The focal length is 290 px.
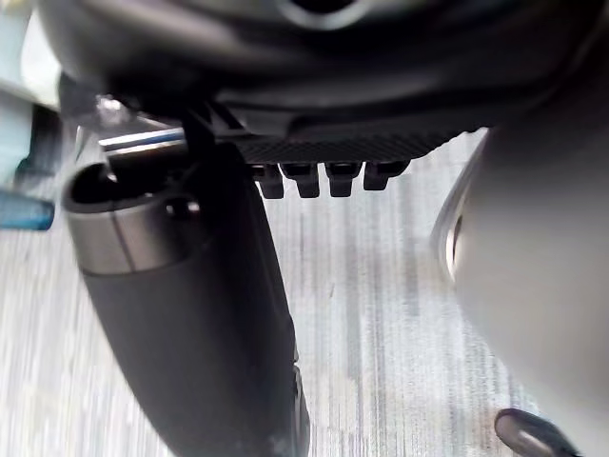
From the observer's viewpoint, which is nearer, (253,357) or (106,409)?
(253,357)

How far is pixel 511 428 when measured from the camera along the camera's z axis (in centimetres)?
47.8

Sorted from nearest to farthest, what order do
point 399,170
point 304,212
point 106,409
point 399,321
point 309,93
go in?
point 309,93, point 399,170, point 399,321, point 304,212, point 106,409

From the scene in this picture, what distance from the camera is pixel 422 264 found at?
22.96 inches

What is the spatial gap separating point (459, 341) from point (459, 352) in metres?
0.021

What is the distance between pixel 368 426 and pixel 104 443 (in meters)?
0.930

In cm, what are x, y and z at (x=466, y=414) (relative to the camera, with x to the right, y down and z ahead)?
(28.2, 33.3, 51.8)

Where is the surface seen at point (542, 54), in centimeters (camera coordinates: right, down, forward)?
(3.7, -2.8, 4.5)

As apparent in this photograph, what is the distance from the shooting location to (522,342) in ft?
0.294

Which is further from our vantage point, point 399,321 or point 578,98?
point 399,321

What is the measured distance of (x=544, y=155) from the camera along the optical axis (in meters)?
0.071

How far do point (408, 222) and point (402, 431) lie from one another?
1.362 ft

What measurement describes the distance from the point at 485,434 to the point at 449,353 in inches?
5.57

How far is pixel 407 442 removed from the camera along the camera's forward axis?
0.552 meters

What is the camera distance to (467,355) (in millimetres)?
532

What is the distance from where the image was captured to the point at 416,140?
0.219 ft

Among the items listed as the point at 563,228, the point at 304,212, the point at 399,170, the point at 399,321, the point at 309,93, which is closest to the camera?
the point at 309,93

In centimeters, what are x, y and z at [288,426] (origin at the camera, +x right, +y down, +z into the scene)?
(-0.6, 5.0, 7.3)

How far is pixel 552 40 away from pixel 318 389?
71.1 cm

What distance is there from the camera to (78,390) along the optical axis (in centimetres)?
103.5

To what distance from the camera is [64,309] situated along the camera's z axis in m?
1.175

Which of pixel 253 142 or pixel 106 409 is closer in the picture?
pixel 253 142

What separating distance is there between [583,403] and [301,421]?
0.263 feet
